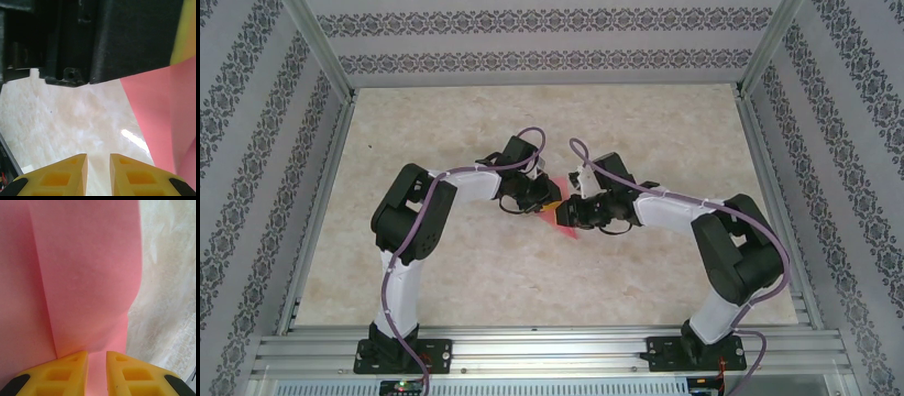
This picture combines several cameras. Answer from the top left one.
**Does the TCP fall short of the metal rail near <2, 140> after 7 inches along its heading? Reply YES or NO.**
YES

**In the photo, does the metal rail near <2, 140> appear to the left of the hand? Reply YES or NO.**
YES

